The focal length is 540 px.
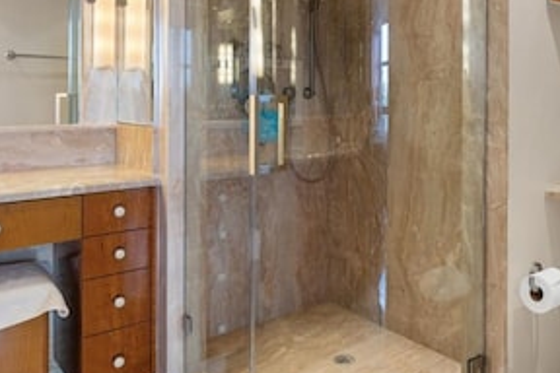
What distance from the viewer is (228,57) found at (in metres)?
2.22

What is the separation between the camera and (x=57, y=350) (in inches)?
97.7

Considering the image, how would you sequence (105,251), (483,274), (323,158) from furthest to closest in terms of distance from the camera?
1. (323,158)
2. (105,251)
3. (483,274)

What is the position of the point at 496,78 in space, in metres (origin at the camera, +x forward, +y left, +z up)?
(1.60, -0.69, 0.34)

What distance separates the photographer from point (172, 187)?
226cm

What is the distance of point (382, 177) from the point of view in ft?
8.23

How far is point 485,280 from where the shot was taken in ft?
5.73

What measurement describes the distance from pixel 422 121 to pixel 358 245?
29.1 inches

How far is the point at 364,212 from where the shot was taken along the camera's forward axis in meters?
2.61

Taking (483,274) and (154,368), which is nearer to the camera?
(483,274)

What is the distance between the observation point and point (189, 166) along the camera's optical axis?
228 cm

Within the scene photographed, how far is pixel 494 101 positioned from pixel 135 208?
1.39 m

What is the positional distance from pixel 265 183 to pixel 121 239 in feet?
1.94

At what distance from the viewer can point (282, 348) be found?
2.64 meters

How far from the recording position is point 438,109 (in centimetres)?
213

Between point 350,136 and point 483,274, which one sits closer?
point 483,274

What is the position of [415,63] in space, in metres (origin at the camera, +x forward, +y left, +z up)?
(2.27, -0.59, 0.54)

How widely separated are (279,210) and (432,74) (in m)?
0.93

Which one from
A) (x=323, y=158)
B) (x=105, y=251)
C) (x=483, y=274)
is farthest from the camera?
(x=323, y=158)

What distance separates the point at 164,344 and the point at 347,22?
1516 millimetres

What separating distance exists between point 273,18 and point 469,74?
0.88m

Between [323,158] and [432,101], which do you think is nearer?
[432,101]

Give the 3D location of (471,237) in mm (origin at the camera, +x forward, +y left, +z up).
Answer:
(1773, -639, -168)
